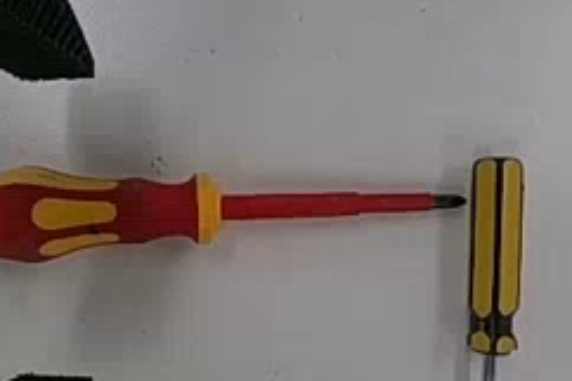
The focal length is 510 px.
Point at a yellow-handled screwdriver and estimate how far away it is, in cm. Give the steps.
Location: (497, 176)
Opposite edges: (472, 334), (514, 335)
Span in pixels = √((514 − 472)² + (335 − 334)²) = 42 px
True span ≈ 1.6 cm
Depth = focal length × true span / span in pixels = 510 × 1.6 / 42 = 19.4 cm
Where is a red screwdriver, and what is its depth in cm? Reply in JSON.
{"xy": [27, 214], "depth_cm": 16.4}
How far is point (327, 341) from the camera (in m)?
0.21
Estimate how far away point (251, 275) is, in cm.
20.4
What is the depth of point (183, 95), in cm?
20.1
